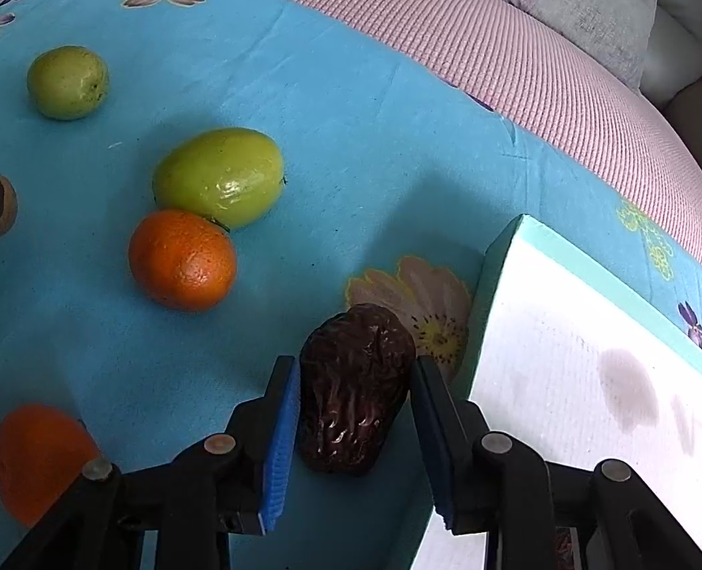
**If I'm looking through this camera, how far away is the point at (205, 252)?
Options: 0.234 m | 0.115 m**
0.115 m

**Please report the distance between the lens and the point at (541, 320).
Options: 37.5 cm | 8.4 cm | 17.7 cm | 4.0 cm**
17.7 cm

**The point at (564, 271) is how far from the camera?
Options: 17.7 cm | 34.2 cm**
17.7 cm

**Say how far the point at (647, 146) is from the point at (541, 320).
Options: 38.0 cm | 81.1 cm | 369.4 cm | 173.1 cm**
38.0 cm

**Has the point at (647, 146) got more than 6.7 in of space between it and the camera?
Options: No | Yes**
Yes

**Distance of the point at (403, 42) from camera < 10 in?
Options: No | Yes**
No

